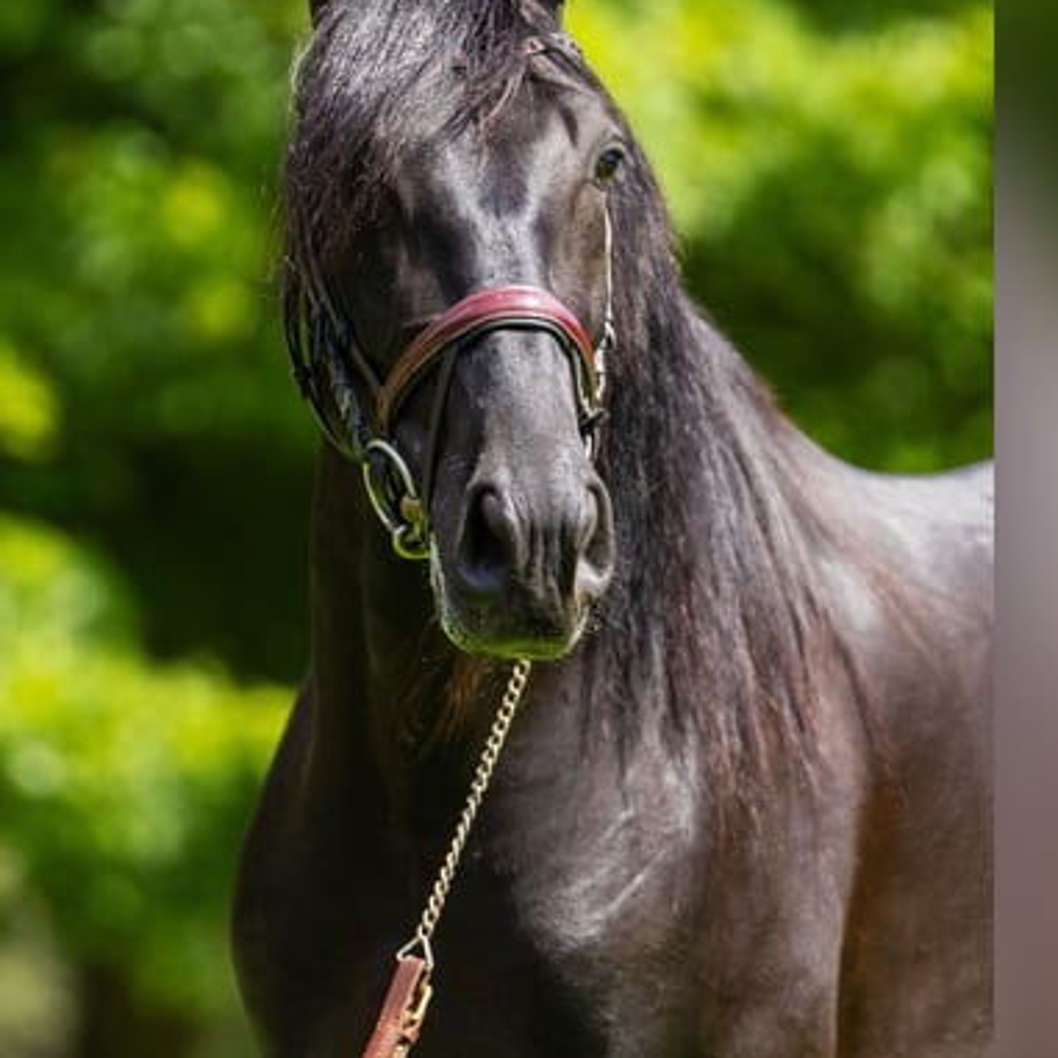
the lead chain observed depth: 3.2 m
